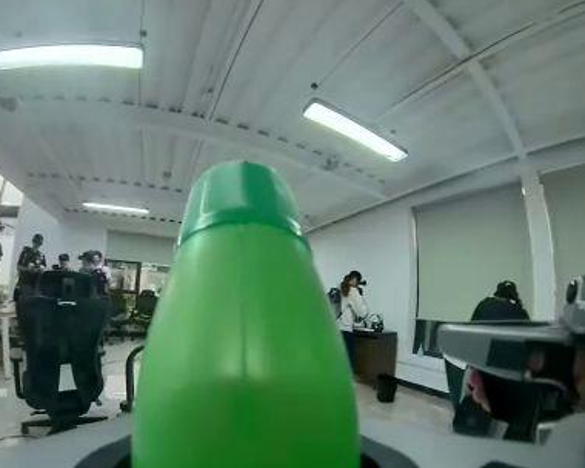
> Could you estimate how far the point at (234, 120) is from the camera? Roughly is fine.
Relative to the camera, the point at (234, 120) sits at a depth of 8 ft.
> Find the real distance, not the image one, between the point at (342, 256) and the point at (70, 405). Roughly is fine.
The actual distance between the point at (342, 256) and the point at (70, 405) is close to 15 ft.
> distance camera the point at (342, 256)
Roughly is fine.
The distance from the camera to the point at (342, 256) is 15 ft.
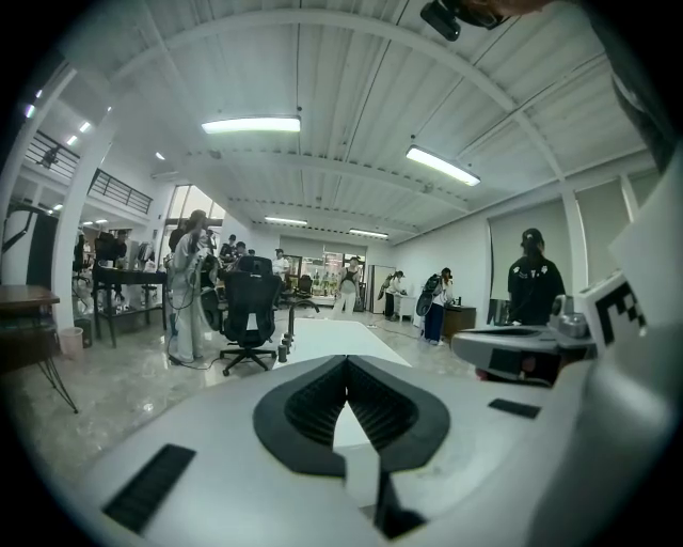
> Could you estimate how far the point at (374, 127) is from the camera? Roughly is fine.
Relative to the camera, the point at (374, 127) sits at a depth of 5 ft.
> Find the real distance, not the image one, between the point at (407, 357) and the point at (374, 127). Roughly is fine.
The actual distance between the point at (407, 357) and the point at (374, 127) is close to 11 ft.
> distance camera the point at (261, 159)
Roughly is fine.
The distance from the camera to the point at (261, 159) is 7 ft.
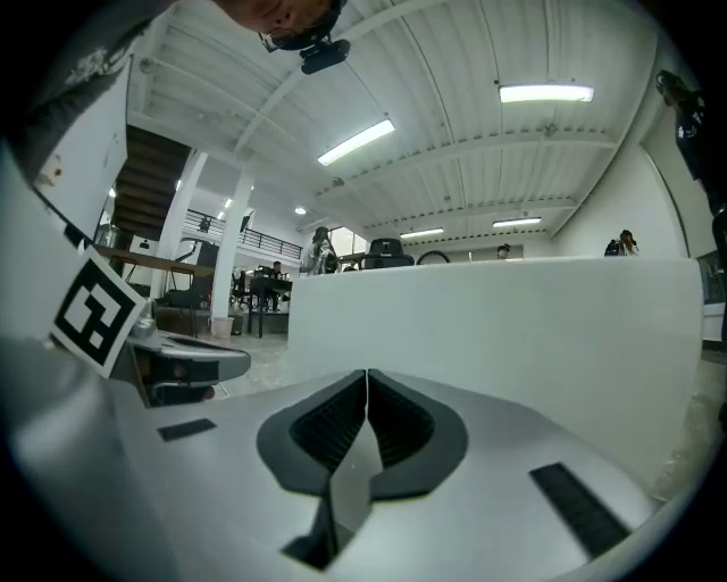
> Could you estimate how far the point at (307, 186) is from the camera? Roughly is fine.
Relative to the camera, the point at (307, 186) sits at a depth of 11 ft.
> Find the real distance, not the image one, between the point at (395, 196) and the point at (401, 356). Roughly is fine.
The actual distance between the point at (395, 196) and the point at (401, 356) is close to 13 ft.
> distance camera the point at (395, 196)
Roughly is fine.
The distance from the camera to the point at (395, 196) is 11 ft.
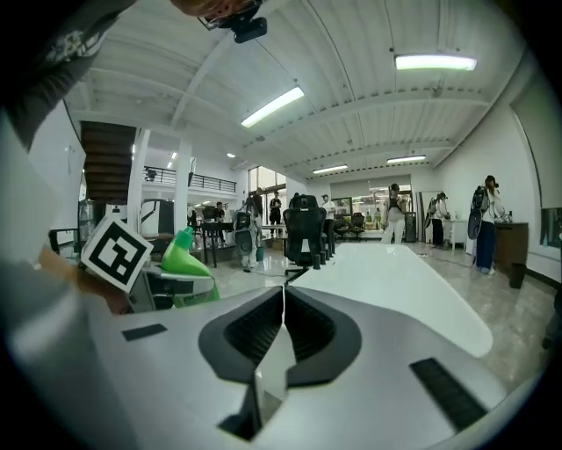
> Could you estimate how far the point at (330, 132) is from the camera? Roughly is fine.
Relative to the camera, the point at (330, 132) sits at a depth of 9 ft.
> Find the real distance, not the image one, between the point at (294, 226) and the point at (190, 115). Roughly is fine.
The actual distance between the point at (294, 226) and the point at (190, 115) is close to 10 ft.
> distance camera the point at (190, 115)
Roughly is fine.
The distance from the camera to the point at (190, 115) is 6 ft.
